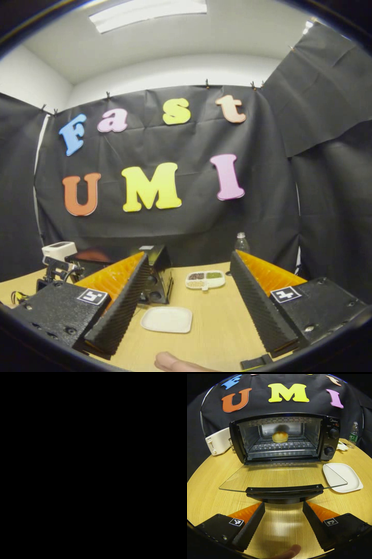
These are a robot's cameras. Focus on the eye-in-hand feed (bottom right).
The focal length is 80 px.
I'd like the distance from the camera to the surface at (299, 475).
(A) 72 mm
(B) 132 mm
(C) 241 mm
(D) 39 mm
C
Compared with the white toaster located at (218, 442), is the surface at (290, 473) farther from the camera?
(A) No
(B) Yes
A
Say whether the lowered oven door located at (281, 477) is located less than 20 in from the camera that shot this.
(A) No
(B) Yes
B
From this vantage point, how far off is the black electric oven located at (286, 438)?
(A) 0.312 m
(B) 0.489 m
A
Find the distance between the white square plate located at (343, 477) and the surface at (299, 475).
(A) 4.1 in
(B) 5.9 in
B
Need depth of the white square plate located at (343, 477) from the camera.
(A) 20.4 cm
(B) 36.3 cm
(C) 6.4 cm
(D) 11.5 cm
A
